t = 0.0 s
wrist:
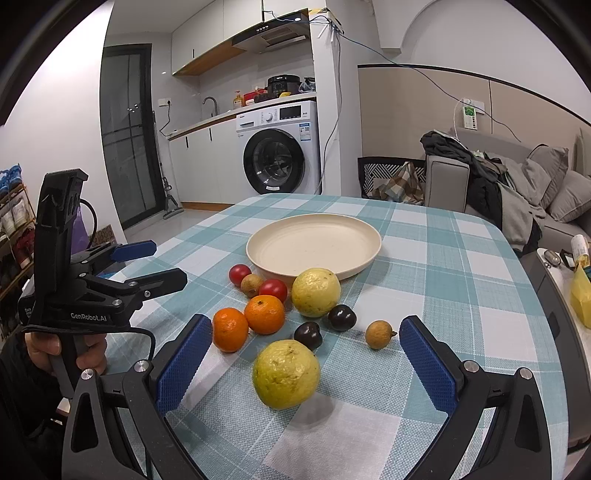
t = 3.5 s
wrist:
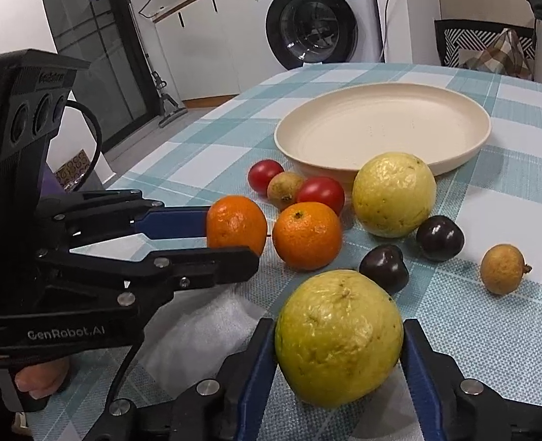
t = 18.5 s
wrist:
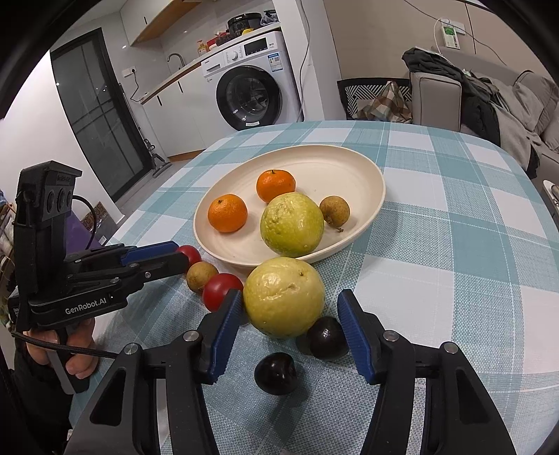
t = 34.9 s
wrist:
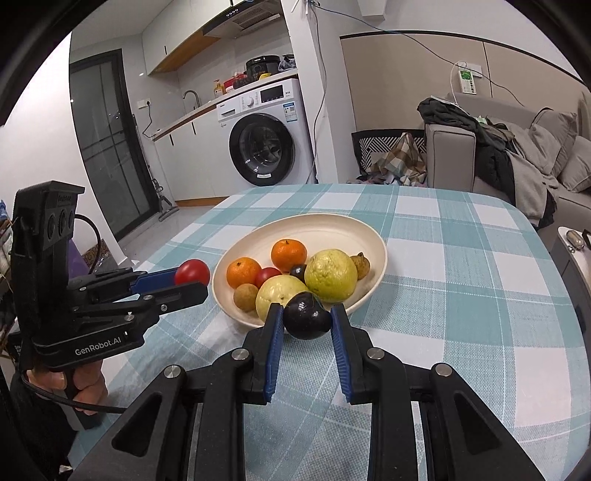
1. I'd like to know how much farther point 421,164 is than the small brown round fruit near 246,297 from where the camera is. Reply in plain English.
132.0 centimetres, approximately.
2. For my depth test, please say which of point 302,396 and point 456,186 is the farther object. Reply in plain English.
Farther: point 456,186
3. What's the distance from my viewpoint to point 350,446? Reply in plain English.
About 11.4 centimetres.
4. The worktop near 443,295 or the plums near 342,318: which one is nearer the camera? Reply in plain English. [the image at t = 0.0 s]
Closer: the plums
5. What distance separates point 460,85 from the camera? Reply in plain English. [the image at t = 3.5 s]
I'd estimate 36.9 centimetres.
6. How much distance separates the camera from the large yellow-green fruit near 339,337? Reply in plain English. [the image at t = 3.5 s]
Depth: 9.2 centimetres.
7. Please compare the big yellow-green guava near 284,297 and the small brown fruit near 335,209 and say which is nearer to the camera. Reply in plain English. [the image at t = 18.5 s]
The big yellow-green guava, by the look of it.
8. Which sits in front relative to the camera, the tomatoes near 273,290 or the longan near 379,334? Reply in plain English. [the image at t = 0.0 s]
I'd say the longan.
